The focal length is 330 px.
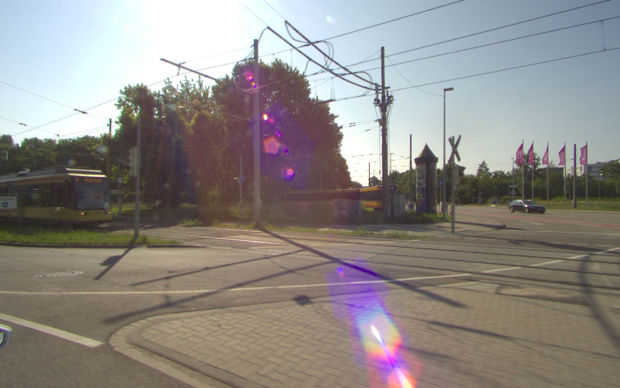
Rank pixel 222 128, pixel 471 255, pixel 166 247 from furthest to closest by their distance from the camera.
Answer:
1. pixel 222 128
2. pixel 166 247
3. pixel 471 255

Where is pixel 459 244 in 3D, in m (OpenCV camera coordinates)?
(5.29, 1.74, 11.84)

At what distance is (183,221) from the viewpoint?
896 inches

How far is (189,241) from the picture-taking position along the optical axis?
42.2 ft

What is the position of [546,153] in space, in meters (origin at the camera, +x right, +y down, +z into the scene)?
(46.01, -7.55, 65.25)

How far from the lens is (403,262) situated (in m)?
8.64

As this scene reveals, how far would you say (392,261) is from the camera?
873 cm

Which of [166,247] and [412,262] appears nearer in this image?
[412,262]

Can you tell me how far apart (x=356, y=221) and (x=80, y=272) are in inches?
617

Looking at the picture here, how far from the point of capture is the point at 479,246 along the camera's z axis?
11499 mm

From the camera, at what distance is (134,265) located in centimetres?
796

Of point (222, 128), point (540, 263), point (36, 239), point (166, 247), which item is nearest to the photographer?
point (540, 263)

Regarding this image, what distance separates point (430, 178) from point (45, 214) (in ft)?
80.8

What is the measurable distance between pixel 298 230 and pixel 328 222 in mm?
3878

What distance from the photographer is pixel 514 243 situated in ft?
39.5

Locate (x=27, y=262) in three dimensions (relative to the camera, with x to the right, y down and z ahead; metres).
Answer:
(-7.29, 1.69, 8.59)

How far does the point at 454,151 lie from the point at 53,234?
1771cm

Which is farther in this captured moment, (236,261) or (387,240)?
(387,240)

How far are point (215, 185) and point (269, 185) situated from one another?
1340 cm

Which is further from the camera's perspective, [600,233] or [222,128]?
[222,128]

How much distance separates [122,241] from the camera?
1176 cm

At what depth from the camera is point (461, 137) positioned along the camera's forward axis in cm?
1580

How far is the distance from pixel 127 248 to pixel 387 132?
16.1 metres
